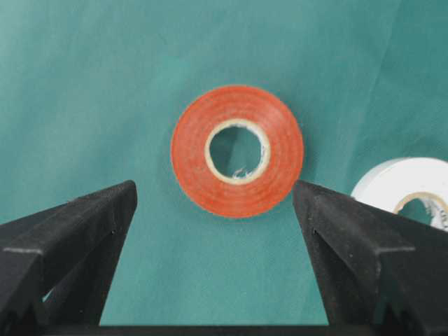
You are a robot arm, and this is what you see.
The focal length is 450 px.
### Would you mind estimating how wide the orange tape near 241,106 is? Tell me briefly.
For the orange tape near 241,106, the width is 2.8 inches.

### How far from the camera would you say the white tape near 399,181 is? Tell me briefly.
Relative to the camera, the white tape near 399,181 sits at a depth of 9.9 inches.

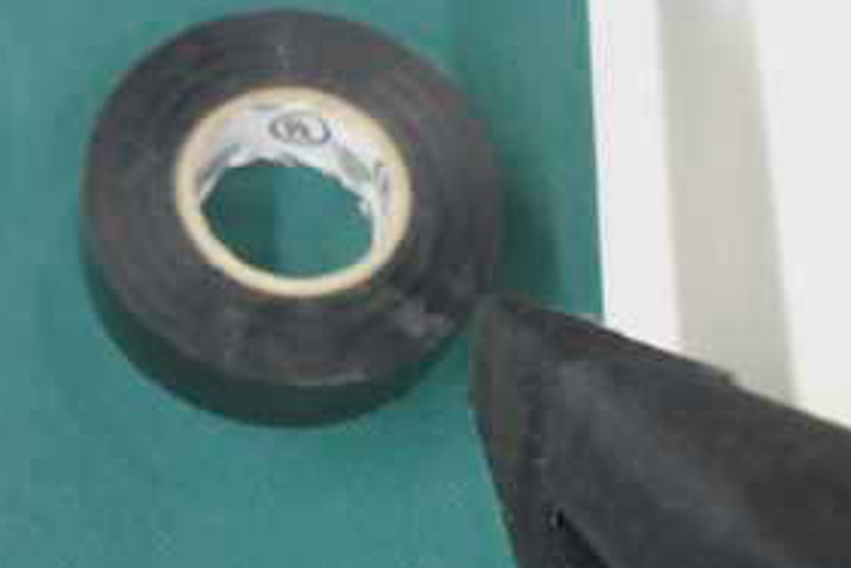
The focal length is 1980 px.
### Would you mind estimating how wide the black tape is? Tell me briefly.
For the black tape, the width is 2.5 inches.

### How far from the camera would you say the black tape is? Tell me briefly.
Relative to the camera, the black tape sits at a depth of 11.6 inches.

